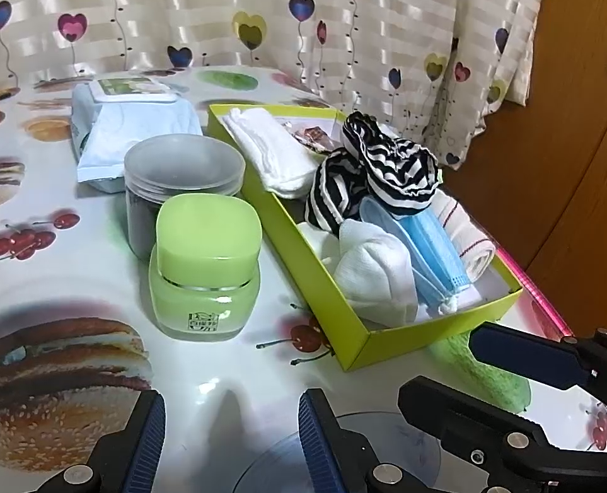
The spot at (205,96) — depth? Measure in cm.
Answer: 47.6 cm
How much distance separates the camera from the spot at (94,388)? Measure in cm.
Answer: 15.3 cm
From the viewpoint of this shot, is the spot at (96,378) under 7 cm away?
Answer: No
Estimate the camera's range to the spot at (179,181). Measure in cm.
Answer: 19.5 cm
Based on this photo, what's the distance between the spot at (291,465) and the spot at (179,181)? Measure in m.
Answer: 0.151 m
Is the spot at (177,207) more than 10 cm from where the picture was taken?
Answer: Yes
